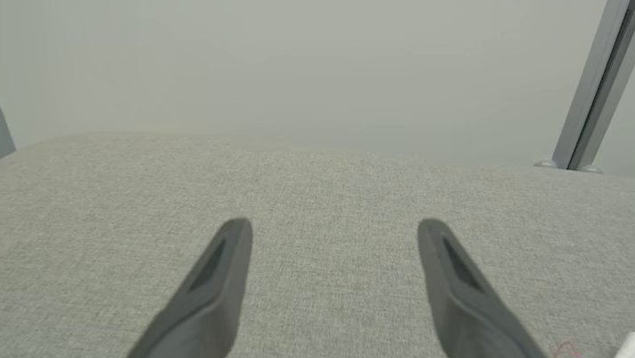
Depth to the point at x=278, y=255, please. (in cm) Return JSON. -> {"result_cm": 25.5}
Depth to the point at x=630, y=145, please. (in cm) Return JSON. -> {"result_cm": 62.3}
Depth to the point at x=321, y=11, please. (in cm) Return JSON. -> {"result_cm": 61.8}
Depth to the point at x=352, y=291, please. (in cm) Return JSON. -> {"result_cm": 22.9}
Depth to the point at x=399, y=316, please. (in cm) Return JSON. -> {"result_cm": 21.4}
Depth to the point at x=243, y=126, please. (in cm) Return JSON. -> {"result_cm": 72.4}
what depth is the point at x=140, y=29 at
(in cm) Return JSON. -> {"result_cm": 68.1}
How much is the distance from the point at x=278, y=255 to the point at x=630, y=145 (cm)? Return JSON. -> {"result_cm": 62.3}
